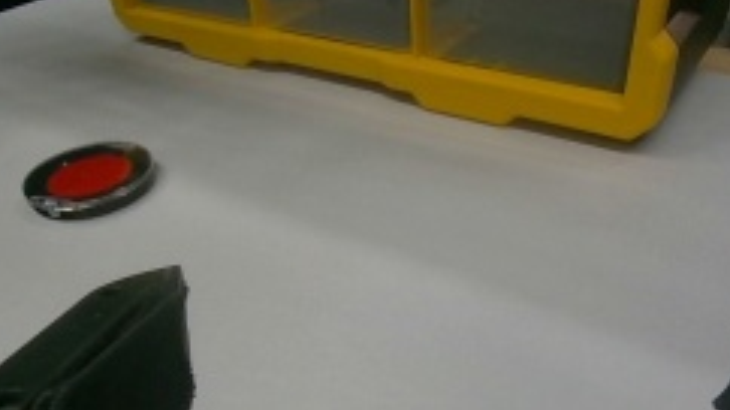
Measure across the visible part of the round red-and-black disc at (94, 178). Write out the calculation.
Real size ≈ 5.9 cm
Edge pixels: (28, 201), (151, 160)
Size in pixels = sqrt((151 - 28)^2 + (201 - 160)^2) = 130 px
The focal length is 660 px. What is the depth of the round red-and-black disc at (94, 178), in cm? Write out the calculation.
Depth = focal length * real size / size in pixels = 660 * 5.9 / 130 = 30.0 cm
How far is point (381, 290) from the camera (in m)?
0.253
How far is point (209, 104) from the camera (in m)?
0.396
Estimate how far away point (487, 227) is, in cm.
28.2
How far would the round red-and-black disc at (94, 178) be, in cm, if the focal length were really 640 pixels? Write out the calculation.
Depth = focal length * real size / size in pixels = 640 * 5.9 / 130 = 29.0 cm
